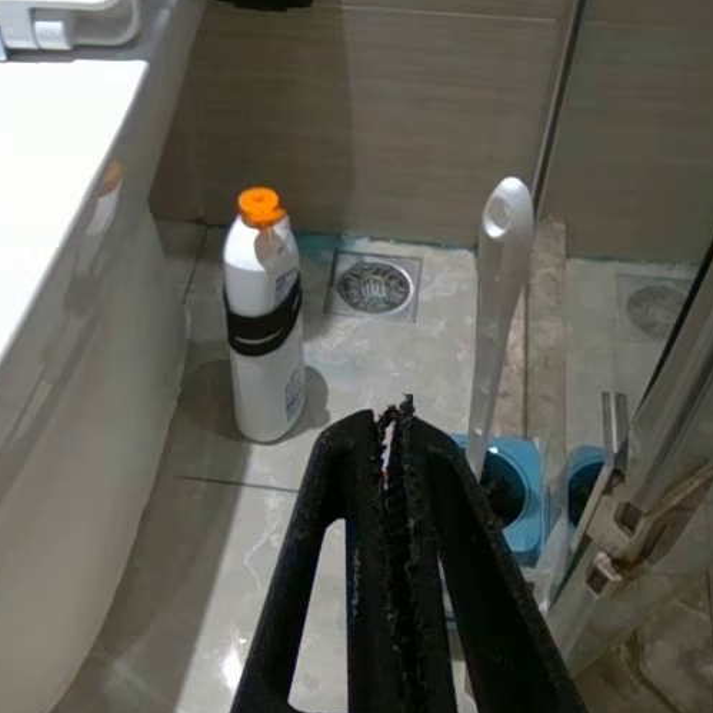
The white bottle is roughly 6.6 cm across.
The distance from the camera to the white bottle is 77.4 cm.
